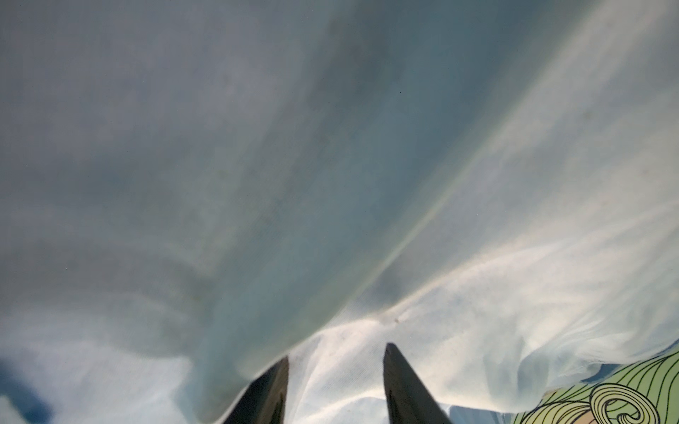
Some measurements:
[request] So how far away from us is point (478, 294) in this picture? Use millimetres. No need to be exact. Digits only.
[reply] 114
[request] Can you tell if point (593, 136) is closer to the camera than point (457, 373)? Yes or no?
[reply] yes
[request] More than 70 millimetres between the camera and point (430, 306)? Yes or no?
[reply] yes
[request] Please tell me the depth of point (469, 396) as seen from the camera. Use millimetres. No need to be exact. Digits only.
[reply] 164
[request] please estimate depth for point (602, 166)
Use millimetres. No need to be exact. Digits only.
[reply] 70
[request] What distance separates point (574, 139) from the camera? Use millimetres. No need to be exact. Digits only.
[reply] 66
[request] Not the pixel distance, the real one: how far is point (593, 136) from point (574, 139)? Use millimetres. No need to be exact. Digits only.
[reply] 4
